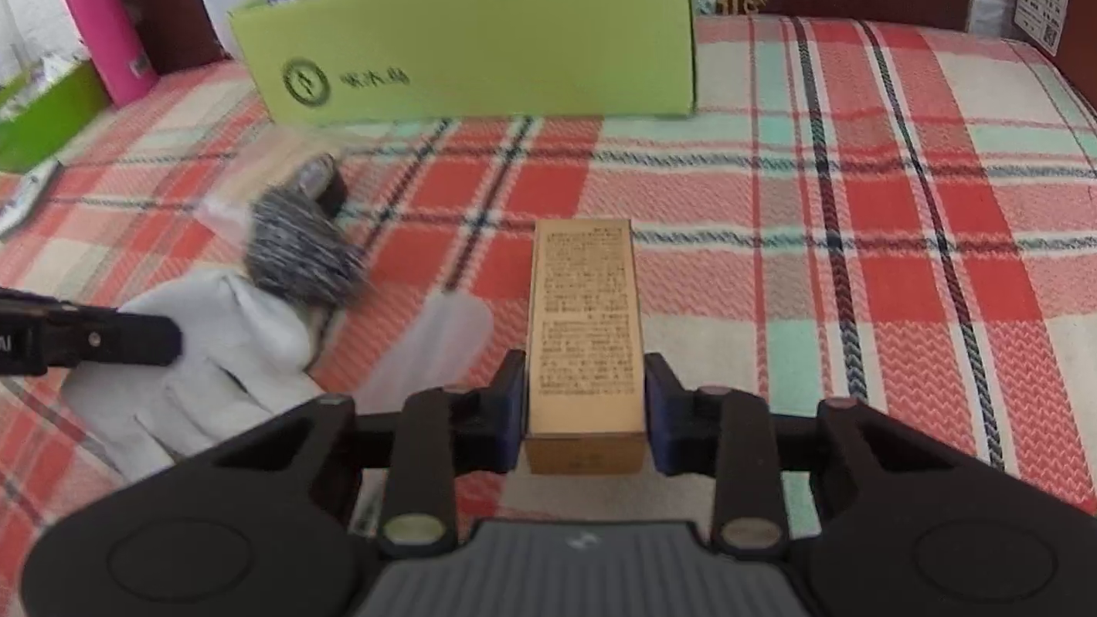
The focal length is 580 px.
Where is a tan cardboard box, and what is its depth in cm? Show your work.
Location: (585, 320)
Edge pixels: (526, 347), (643, 347)
Span in pixels = 643 − 526 = 117 px
True span ≈ 2.8 cm
Distance = focal length × true span / span in pixels = 580 × 2.8 / 117 = 13.9 cm
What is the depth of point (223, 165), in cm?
32.8
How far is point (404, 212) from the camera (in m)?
0.268
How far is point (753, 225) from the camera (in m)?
0.237
